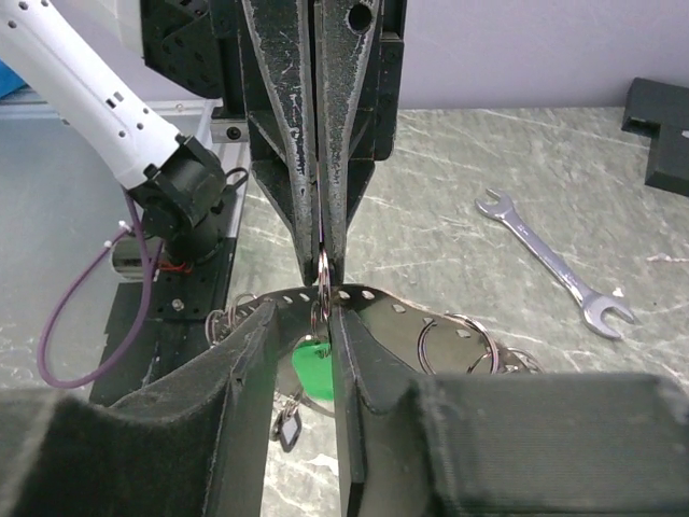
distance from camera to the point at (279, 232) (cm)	58
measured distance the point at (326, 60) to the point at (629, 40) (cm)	69
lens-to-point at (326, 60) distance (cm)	14
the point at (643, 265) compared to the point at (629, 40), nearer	point at (643, 265)
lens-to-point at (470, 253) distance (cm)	56
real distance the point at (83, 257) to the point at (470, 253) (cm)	47
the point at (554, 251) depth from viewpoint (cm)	56
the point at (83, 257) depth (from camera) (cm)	55
